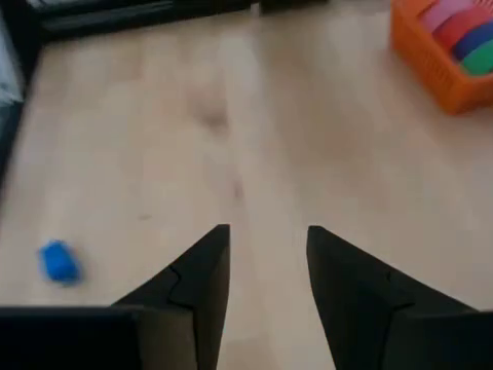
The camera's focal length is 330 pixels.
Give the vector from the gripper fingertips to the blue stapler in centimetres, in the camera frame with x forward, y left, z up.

15.1, 15.3, -4.2

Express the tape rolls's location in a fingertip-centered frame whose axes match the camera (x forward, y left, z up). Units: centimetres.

19.2, -20.3, 15.4

